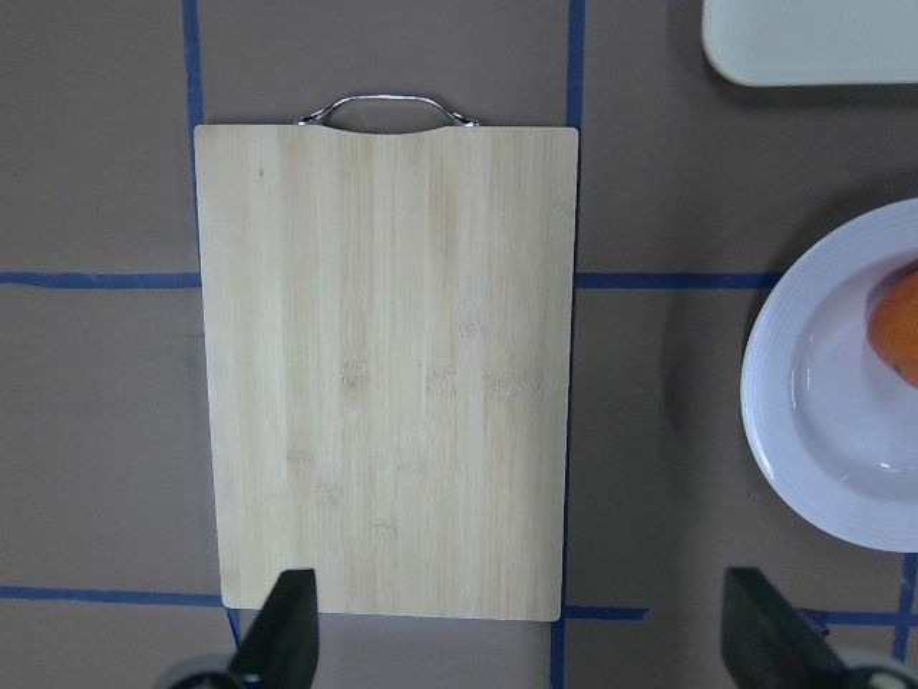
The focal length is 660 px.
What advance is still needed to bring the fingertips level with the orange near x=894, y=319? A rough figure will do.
9in or so.
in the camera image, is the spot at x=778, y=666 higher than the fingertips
No.
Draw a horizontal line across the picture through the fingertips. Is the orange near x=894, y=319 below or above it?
In the picture, the orange near x=894, y=319 is above the fingertips.
